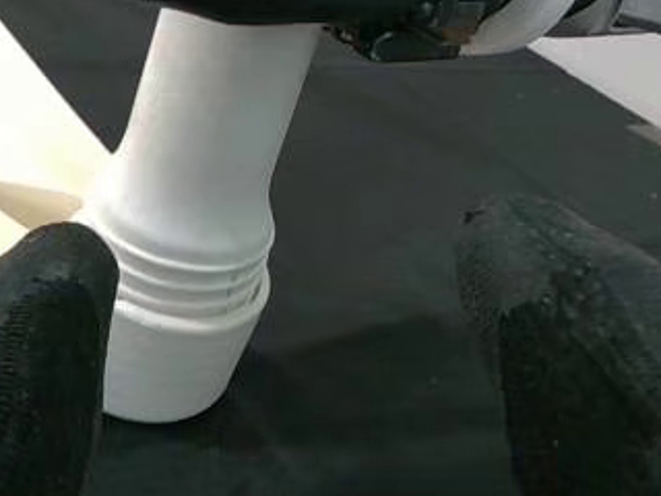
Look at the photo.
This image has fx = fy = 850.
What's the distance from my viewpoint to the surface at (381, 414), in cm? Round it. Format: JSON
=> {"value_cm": 27}
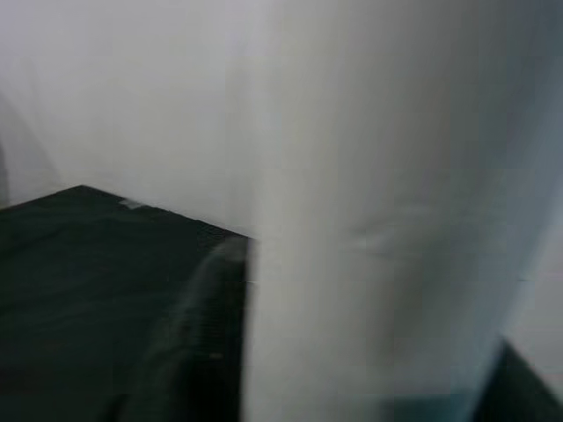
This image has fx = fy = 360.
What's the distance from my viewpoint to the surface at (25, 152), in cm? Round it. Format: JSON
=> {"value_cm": 81}
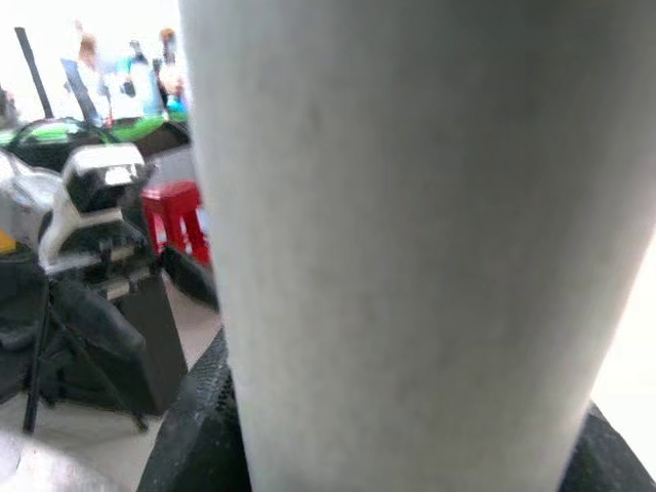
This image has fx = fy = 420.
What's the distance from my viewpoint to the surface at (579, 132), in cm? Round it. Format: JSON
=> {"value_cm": 4}
